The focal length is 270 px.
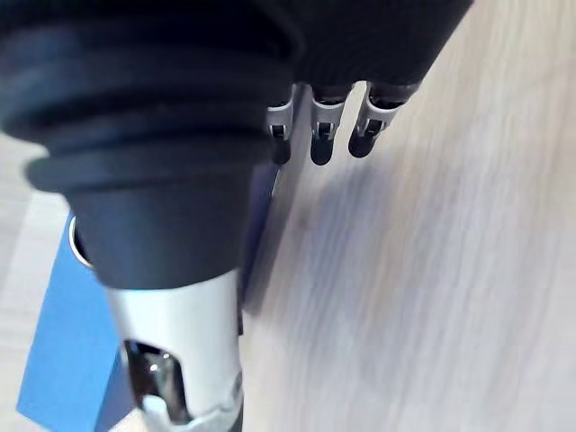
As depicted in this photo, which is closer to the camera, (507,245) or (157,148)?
(157,148)

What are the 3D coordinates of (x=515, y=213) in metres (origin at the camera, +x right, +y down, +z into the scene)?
(0.085, -0.005, 0.097)

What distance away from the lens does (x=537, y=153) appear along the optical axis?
0.095 m

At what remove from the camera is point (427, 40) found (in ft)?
0.220

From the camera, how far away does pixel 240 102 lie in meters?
0.054

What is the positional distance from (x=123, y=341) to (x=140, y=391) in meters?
0.012

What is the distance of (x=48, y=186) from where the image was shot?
0.174ft

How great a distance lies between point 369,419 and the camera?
130 millimetres

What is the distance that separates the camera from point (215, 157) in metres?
0.052

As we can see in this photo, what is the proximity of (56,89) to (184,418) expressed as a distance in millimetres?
70

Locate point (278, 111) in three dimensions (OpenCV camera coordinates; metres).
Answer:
(-0.001, -0.053, 0.123)

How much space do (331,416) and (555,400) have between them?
0.104 metres

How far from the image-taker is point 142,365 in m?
0.060

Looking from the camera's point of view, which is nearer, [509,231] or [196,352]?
[196,352]

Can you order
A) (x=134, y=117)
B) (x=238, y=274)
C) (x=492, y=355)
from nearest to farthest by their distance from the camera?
(x=134, y=117), (x=238, y=274), (x=492, y=355)

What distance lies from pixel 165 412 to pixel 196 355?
1.6cm

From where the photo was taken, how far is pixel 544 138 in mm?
94

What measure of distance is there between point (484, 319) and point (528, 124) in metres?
0.074

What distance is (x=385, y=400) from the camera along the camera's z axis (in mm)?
125

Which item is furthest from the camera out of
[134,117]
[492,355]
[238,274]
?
[492,355]

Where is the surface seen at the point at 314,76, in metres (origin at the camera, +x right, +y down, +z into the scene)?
(0.009, -0.041, 0.074)

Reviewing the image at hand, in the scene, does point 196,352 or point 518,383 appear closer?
point 196,352

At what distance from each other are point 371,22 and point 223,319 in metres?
0.076
